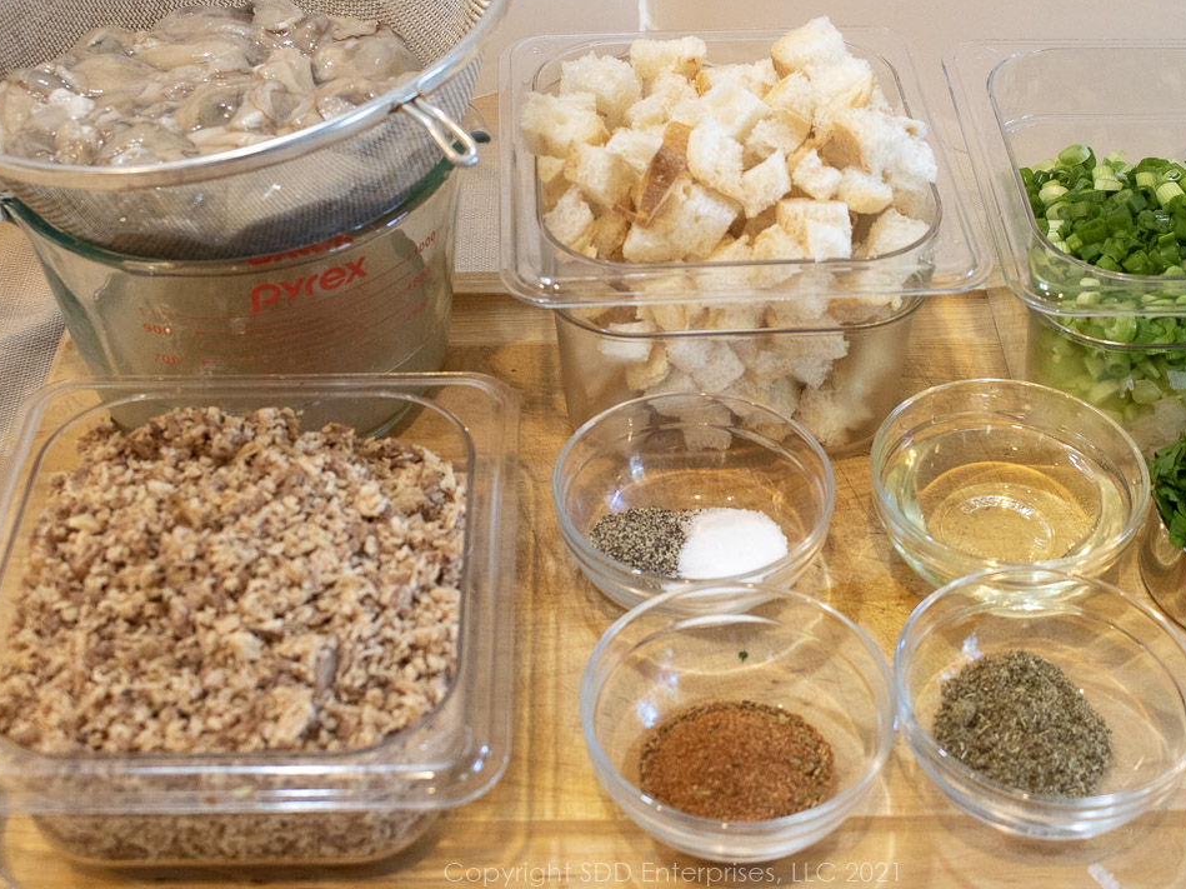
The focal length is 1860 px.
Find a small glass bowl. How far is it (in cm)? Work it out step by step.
Pixel: (735, 668)
Edges: (579, 698), (894, 713)
Apparent size = √((894 − 579)² + (713 − 698)²) = 315 px
Real size ≈ 9.8 cm
Distance = focal length × real size / apparent size = 1860 × 9.8 / 315 = 57.9 cm
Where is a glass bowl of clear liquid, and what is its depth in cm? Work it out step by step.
Pixel: (1006, 482)
Edges: (871, 469), (1145, 493)
Apparent size = √((1145 − 871)² + (493 − 469)²) = 275 px
Real size ≈ 9.5 cm
Distance = focal length × real size / apparent size = 1860 × 9.5 / 275 = 64.3 cm
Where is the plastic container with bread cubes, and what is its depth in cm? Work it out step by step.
Pixel: (734, 306)
Edges: (504, 220), (976, 284)
Apparent size = √((976 − 504)² + (284 − 220)²) = 476 px
Real size ≈ 15.7 cm
Distance = focal length × real size / apparent size = 1860 × 15.7 / 476 = 61.3 cm
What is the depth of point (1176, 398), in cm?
63.5
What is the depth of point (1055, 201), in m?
0.657
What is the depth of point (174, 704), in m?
0.520
